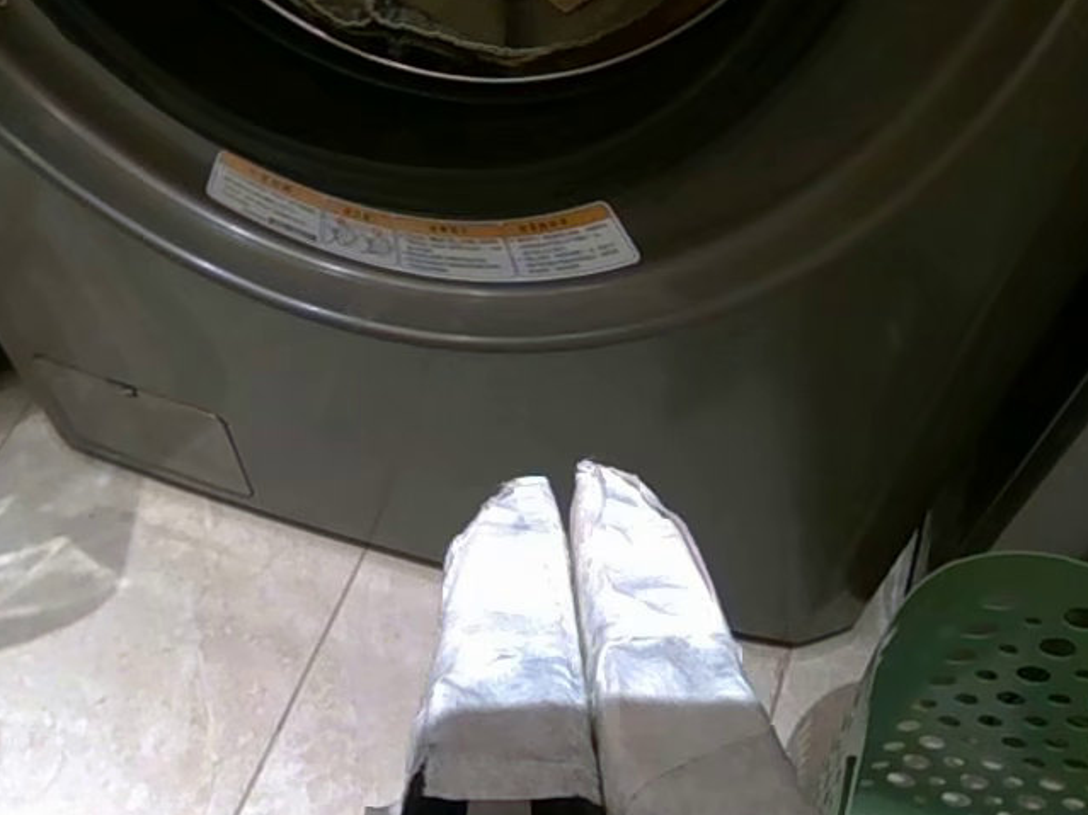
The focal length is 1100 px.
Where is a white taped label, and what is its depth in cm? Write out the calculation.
Position in the image: (572, 244)
Edge pixels: (212, 199), (639, 257)
Apparent span = sqrt((639 - 212)^2 + (257 - 199)^2) = 431 px
Actual span ≈ 24.2 cm
Distance from the camera = focal length * actual span / apparent span = 1100 * 24.2 / 431 = 61.8 cm
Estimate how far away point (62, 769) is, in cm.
79.3
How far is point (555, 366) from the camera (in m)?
0.601
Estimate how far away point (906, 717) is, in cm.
65.8
